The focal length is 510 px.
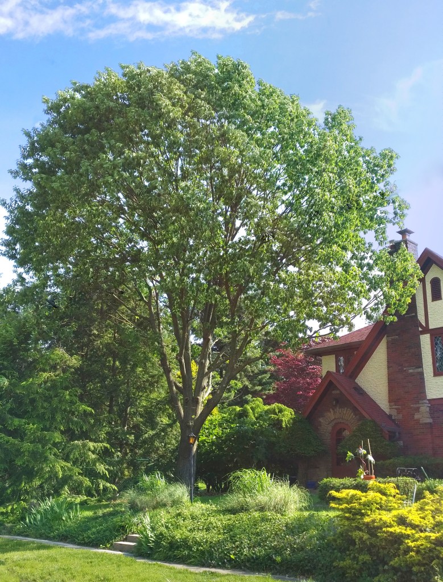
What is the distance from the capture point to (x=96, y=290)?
17.2 metres

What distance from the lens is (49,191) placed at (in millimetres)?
14914

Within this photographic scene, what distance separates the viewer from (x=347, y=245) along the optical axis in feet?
47.9

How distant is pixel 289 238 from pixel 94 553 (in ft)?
29.6

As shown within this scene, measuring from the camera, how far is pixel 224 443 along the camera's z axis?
19.9 m

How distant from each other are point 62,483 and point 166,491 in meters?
5.10

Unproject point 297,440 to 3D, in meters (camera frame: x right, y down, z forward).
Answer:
(2.84, 5.60, 19.16)

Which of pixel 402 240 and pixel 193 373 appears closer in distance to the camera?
pixel 402 240

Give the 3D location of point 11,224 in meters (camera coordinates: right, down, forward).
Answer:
(-7.06, -2.24, 17.16)

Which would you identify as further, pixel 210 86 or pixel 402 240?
pixel 402 240

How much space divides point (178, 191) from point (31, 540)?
910 cm

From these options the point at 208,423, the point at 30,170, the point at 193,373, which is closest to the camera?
the point at 30,170

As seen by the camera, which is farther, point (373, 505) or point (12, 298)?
point (12, 298)

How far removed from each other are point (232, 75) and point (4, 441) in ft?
42.0

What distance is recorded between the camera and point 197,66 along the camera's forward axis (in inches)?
605

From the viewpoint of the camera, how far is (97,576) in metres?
7.82

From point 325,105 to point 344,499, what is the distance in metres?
12.7

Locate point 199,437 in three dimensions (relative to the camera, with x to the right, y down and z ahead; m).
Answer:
(-0.88, 5.83, 20.27)

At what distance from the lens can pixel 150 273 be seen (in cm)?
1411

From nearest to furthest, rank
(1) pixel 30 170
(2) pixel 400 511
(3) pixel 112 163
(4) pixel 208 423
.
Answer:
(2) pixel 400 511, (3) pixel 112 163, (1) pixel 30 170, (4) pixel 208 423

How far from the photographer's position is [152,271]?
14.2 meters

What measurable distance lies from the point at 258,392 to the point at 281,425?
15682 mm

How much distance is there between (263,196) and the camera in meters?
14.8
